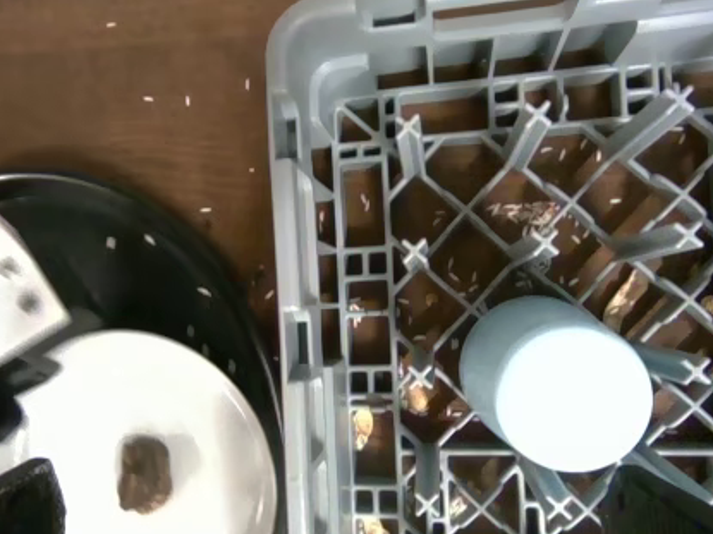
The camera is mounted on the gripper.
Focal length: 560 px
How much reach is still needed along the approach axis to get level with the light-blue cup @ <554, 373> (mm)?
Answer: 104 millimetres
Sideways move to line up with the light-blue cup @ <554, 373>, please. [mm]
Answer: 85 millimetres right
